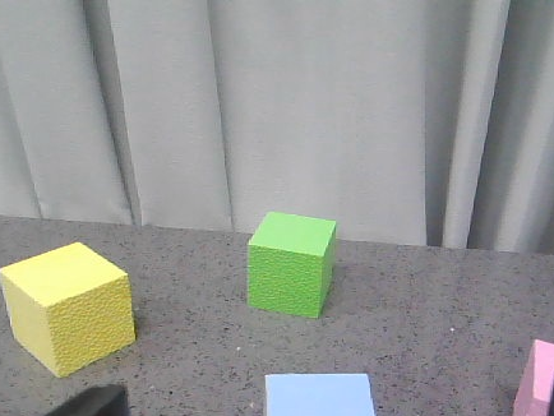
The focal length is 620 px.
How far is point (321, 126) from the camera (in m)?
0.576
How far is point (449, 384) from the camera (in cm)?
45.6
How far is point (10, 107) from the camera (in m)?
0.569
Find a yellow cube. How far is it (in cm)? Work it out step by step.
Position in the image: (68, 296)
Edge pixels: (13, 328), (129, 289)
Span in the image = √((129 − 13)² + (328 − 289)²) = 122 px
Real span ≈ 8.7 cm
Distance from the camera = focal length × real span ÷ span in the image = 620 × 8.7 ÷ 122 = 44.2 cm
